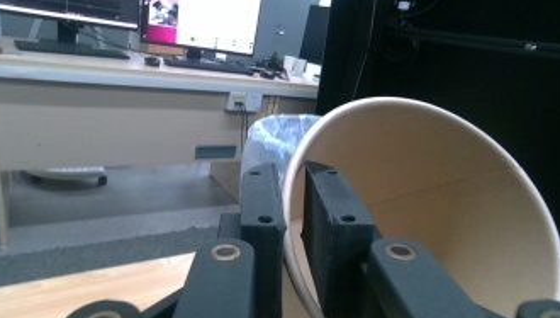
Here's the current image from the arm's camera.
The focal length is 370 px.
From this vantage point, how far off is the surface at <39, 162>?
Looks like 137.9 cm.
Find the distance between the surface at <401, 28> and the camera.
157.3 cm, roughly.
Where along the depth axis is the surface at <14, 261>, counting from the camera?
Maybe 132.9 cm.
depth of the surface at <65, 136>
139.3 cm.
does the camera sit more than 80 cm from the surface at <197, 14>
yes
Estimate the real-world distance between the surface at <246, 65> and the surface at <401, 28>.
About 81.8 cm.
